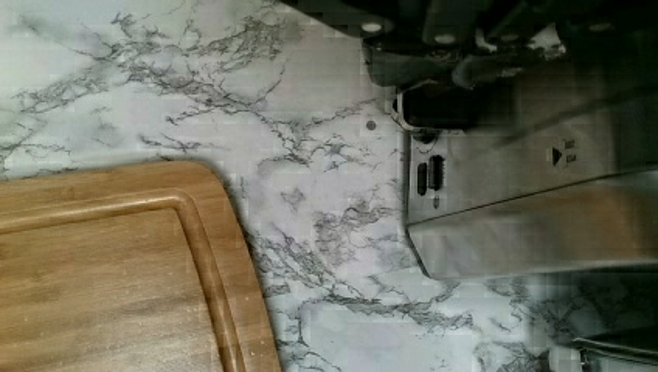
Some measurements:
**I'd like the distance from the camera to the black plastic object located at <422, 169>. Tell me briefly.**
The camera is 23.3 cm from the black plastic object located at <422, 169>.

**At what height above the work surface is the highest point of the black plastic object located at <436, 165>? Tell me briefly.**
Its top is 6.7 cm up.

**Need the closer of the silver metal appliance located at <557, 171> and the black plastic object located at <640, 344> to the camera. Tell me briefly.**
The silver metal appliance is in front.

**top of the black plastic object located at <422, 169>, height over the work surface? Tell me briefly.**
Its top is 5.2 cm up.

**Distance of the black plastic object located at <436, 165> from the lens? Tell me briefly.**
About 22.0 cm.

